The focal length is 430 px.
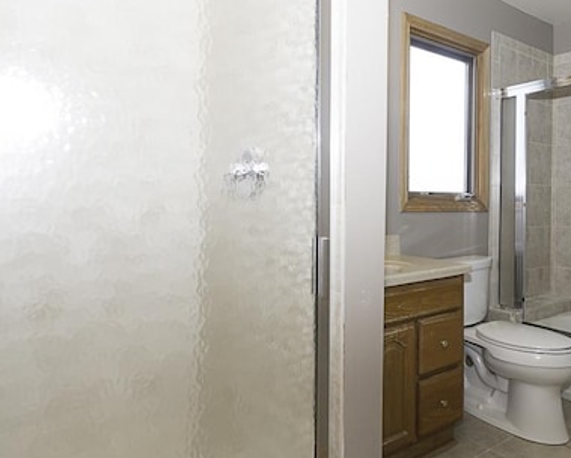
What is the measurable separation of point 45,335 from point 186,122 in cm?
70

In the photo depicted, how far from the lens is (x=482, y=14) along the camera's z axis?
8.47 feet

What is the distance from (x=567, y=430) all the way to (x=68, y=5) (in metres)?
2.68

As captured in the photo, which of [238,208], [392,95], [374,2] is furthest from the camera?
[392,95]

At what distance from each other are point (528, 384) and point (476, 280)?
58 centimetres

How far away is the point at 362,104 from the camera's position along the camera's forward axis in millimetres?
984

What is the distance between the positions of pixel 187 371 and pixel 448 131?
2094 millimetres

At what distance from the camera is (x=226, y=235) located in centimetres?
122

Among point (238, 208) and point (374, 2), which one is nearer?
point (374, 2)

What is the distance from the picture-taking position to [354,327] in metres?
1.03

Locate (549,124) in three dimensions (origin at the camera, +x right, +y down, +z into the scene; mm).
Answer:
(1952, -776, 3034)

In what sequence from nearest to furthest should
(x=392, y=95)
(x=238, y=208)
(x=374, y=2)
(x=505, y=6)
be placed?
(x=374, y=2)
(x=238, y=208)
(x=392, y=95)
(x=505, y=6)

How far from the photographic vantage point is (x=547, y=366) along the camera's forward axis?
191 centimetres

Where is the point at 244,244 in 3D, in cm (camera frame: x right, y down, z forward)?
(-11, 4, 118)

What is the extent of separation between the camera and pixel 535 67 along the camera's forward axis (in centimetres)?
290

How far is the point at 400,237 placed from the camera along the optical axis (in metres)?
2.33

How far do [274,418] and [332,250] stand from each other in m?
0.47

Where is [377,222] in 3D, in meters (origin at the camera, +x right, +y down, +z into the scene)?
(0.23, -0.02, 1.04)

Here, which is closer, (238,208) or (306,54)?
(306,54)

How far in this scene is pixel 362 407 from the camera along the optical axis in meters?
1.05

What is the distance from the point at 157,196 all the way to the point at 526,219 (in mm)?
2434

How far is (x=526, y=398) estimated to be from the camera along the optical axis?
6.65 ft

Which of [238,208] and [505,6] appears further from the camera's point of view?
[505,6]
